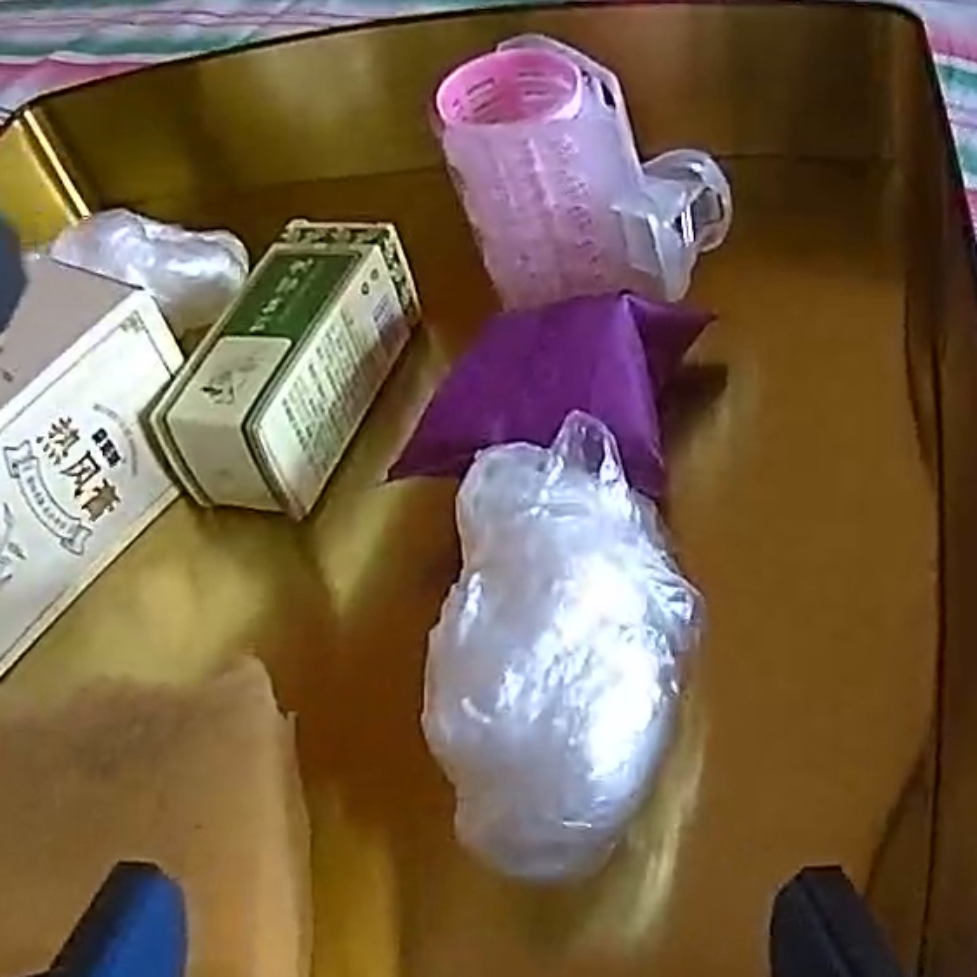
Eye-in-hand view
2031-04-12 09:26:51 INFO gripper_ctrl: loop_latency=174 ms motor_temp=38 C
Which of these two is further from the camera: the purple pouch near x=569, y=379, the item near x=99, y=823?
=> The more distant is the purple pouch.
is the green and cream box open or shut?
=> shut
From this photo, how wide is the green box near x=291, y=379?
=> About 41 mm across.
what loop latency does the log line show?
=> the log line shows a loop latency of 174 ms.
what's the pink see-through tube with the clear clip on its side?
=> it looks like a plastic hair roller.
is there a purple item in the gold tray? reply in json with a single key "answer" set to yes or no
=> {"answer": "yes"}
